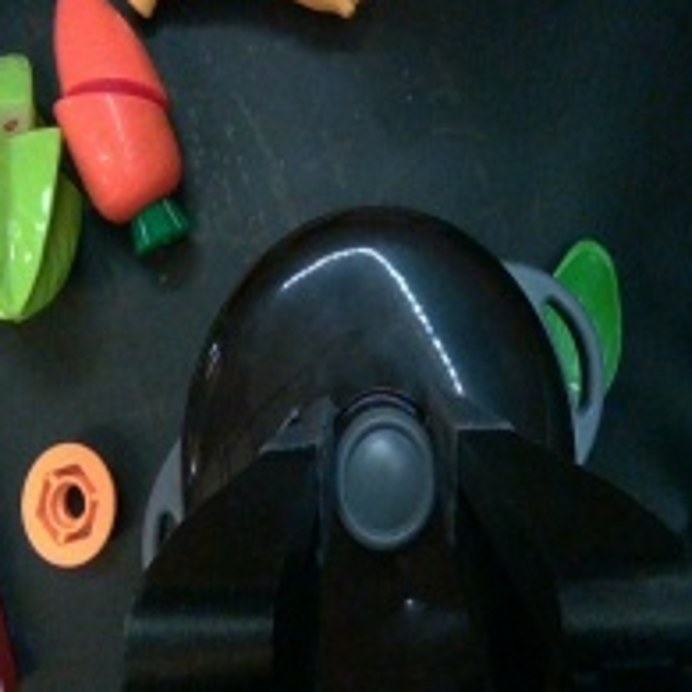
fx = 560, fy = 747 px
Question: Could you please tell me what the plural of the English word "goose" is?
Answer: The plural of "goose" is "geese".

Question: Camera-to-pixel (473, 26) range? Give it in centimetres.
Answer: 22.3cm

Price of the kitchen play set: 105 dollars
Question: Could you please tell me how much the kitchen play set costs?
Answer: The kitchen play set costs 105 dollars.

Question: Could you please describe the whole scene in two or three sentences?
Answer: A glossy black, rounded object with a grey knob-like circle and grey handles takes up much of a dark surface, with the black gripper in front of it. To the left are a toy carrot, a bright green toy piece and a round orange piece with a hole. A green oval piece shows behind the grey handle on the right.

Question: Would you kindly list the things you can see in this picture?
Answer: I can see a toy carrot, a bright green toy piece, a round orange piece with a hole, a glossy black object with grey handles, a green oval piece and a black gripper.

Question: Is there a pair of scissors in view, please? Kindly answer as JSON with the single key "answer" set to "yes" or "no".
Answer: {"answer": "no"}

